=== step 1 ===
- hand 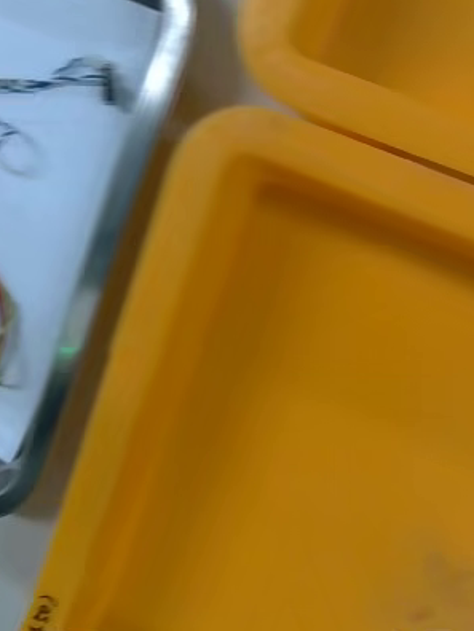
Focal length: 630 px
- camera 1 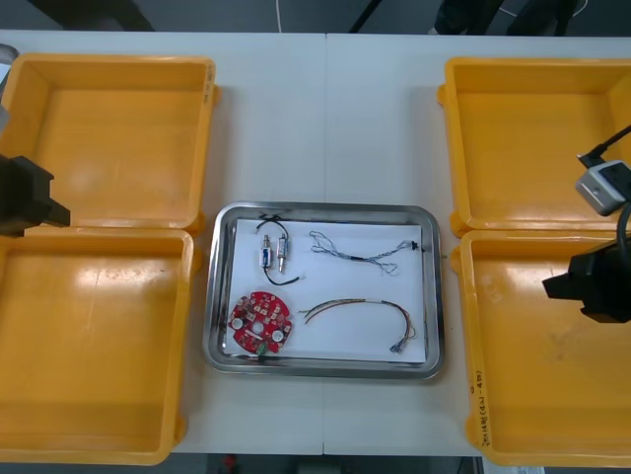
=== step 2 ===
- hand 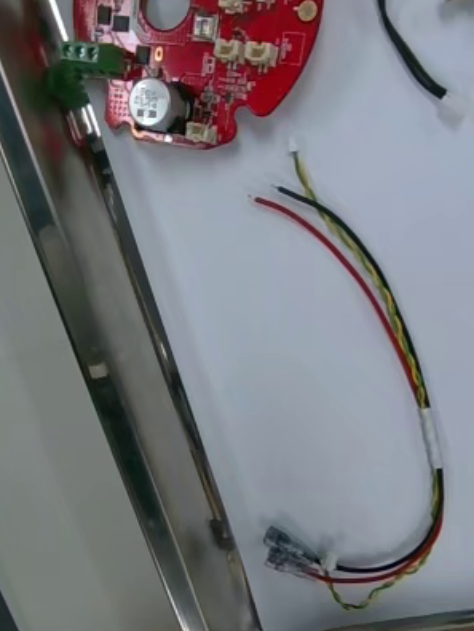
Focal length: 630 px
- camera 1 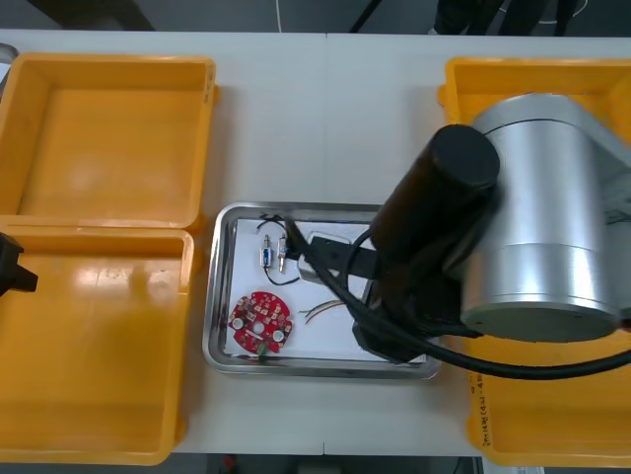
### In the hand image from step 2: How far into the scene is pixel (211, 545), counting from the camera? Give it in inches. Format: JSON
{"estimate_in": 9.9}

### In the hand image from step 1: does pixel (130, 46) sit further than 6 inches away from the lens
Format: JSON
{"estimate": true}

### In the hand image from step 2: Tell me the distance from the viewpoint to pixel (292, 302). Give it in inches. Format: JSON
{"estimate_in": 9.2}

